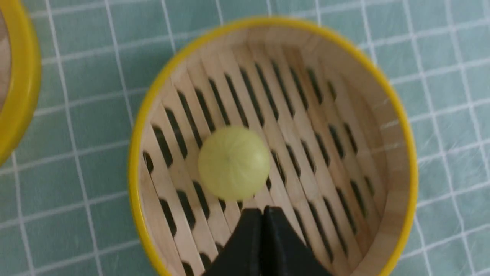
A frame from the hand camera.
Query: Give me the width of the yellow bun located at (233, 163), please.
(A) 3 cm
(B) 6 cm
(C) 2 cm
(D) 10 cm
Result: B
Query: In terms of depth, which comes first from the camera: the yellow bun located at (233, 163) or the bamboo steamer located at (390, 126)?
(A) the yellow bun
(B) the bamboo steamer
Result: A
